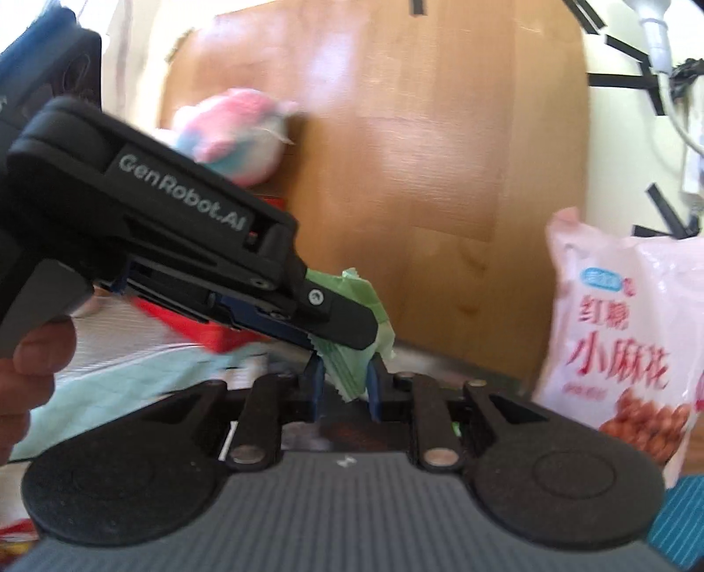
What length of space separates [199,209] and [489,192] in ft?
0.994

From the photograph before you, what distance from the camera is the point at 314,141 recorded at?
0.396 meters

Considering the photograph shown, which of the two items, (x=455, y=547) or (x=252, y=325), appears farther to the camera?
(x=252, y=325)

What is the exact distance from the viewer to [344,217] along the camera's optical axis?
392 mm

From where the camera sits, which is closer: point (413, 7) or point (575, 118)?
point (575, 118)

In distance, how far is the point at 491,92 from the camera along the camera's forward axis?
0.930ft

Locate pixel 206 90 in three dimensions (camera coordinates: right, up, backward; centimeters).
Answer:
(-24.4, 33.7, -47.3)

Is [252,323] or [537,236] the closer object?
[252,323]

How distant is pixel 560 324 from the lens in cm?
21.3

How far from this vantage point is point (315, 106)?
0.387 metres

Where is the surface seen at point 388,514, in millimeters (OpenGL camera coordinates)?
(7, -37, -41)

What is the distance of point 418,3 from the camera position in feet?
0.984

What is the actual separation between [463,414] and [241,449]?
0.189ft

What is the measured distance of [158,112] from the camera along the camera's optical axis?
555 millimetres

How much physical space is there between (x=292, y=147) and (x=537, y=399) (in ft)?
1.329

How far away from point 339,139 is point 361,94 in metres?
0.063

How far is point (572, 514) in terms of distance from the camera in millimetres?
32
